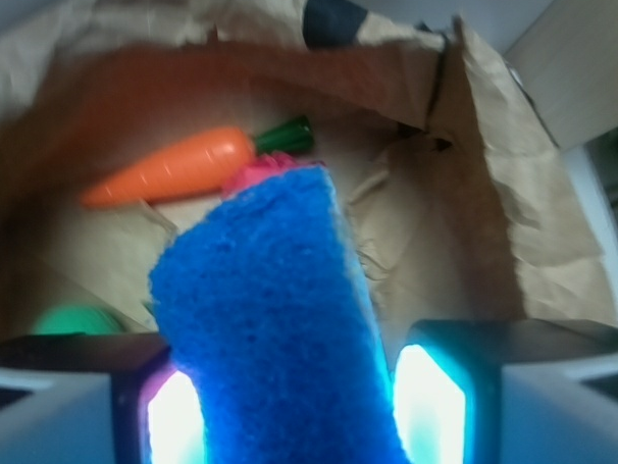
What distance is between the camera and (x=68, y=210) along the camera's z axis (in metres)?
0.172

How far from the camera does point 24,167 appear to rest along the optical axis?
148mm

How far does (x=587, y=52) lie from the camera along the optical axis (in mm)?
156

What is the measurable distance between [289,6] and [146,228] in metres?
0.133

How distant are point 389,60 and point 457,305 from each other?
5.42 inches

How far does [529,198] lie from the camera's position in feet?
0.296

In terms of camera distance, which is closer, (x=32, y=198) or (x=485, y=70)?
(x=485, y=70)

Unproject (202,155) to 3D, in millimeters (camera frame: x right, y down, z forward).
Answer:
(-53, -38, 166)

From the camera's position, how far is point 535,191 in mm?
90

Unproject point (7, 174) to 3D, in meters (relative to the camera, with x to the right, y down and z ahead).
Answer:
(-0.148, -0.028, 0.148)

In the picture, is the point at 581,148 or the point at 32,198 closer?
the point at 32,198

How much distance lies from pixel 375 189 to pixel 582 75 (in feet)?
0.398

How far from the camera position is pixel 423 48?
88mm

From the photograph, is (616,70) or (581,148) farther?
(581,148)

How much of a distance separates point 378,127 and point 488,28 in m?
0.088

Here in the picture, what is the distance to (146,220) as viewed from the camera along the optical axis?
176 millimetres

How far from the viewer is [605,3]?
0.137m

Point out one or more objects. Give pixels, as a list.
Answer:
- blue sponge [278, 321]
